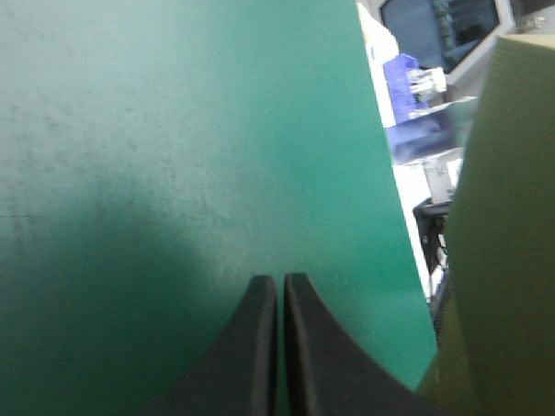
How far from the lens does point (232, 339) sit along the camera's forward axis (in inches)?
3.36

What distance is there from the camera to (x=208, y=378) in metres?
0.07

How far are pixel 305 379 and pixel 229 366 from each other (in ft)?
0.04

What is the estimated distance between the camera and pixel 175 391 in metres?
0.07

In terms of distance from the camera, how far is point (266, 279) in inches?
4.46

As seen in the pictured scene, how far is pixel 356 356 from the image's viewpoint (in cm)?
8.0

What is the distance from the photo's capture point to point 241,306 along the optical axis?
98 millimetres

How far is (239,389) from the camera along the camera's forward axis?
7.0 cm

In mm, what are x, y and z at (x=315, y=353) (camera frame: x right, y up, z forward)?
(7, -25, 80)

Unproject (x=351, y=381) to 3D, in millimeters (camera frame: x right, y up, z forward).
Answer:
(11, -27, 72)

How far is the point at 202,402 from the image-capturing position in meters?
0.07

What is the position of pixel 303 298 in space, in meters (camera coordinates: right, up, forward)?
(0.006, -0.020, 0.101)

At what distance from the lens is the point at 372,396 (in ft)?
0.22
